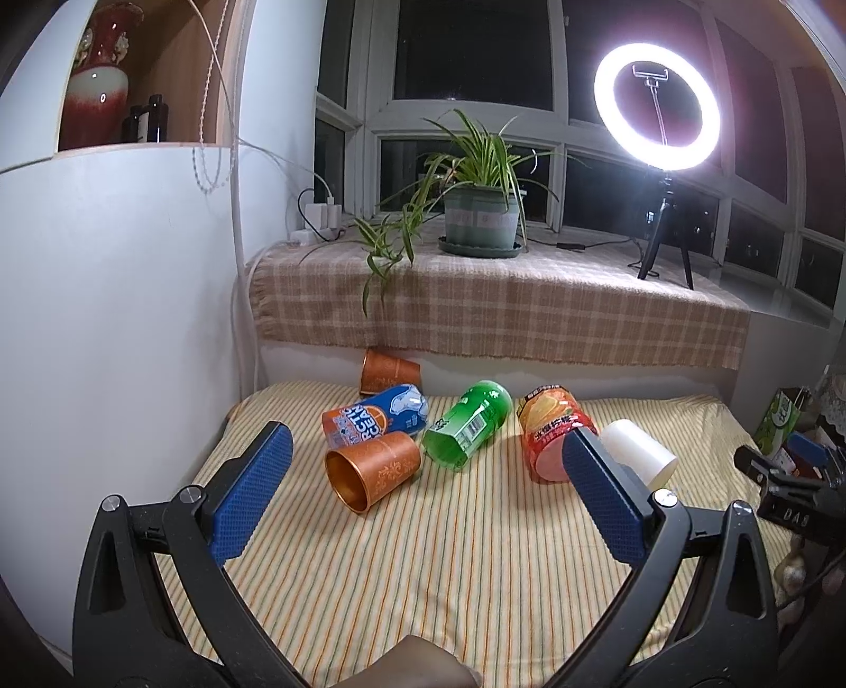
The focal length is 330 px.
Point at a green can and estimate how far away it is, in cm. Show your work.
Location: (483, 409)
Opposite edges: (452, 408), (485, 440)
Apparent span = sqrt((485 - 452)^2 + (440 - 408)^2) = 46 px
True span ≈ 5.4 cm
Distance = focal length * true span / apparent span = 330 * 5.4 / 46 = 38.7 cm
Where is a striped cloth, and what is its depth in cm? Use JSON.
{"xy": [492, 564], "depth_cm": 24.5}
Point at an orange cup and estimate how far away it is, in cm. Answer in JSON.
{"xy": [365, 471], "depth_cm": 27.9}
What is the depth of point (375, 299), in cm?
46.6
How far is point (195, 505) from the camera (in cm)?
6.0
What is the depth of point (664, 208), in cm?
43.6
